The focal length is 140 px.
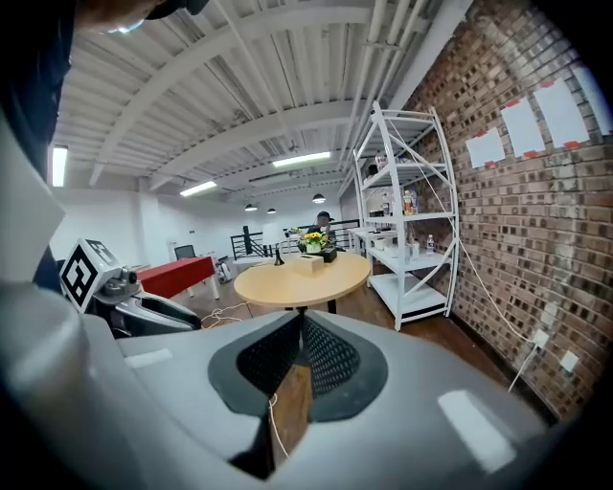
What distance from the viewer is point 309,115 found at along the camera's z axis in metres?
1.783

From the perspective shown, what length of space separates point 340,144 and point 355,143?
766 mm

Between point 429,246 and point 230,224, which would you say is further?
point 230,224

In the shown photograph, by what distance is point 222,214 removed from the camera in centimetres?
542.6

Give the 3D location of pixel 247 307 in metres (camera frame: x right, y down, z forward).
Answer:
(-0.784, 0.910, 1.833)

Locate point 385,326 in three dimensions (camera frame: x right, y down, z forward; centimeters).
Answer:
(76.1, 80.0, 115.0)

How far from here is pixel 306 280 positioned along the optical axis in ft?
2.636

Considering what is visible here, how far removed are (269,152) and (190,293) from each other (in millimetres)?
3508

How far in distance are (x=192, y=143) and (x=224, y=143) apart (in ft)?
2.482

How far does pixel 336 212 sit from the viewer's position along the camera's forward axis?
516.2 cm

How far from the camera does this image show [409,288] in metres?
1.388

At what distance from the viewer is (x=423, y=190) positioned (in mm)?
1286

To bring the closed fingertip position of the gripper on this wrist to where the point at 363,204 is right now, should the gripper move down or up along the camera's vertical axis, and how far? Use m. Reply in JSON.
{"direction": "up", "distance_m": 0.549}

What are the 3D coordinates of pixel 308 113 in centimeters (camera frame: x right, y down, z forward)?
(6.7, -194.7, 177.8)

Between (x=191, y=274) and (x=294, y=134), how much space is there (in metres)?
3.027

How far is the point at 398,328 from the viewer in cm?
104.1

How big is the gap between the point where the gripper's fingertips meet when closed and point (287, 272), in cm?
90.4

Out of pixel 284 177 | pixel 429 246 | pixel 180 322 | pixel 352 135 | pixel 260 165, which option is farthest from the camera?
pixel 284 177

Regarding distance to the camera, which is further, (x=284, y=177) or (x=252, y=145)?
(x=284, y=177)

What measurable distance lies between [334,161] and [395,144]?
8.028 ft

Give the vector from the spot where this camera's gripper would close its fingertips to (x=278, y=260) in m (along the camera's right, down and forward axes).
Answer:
(-0.215, 0.108, 1.108)

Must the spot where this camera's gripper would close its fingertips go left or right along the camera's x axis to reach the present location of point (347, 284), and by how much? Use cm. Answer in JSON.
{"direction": "right", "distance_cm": 21.6}

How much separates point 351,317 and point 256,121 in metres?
3.096

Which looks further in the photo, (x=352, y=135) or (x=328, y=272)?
(x=352, y=135)

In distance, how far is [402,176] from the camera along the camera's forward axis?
1.270 m

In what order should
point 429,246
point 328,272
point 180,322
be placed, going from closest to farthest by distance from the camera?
point 180,322
point 328,272
point 429,246

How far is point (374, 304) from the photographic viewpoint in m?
1.536
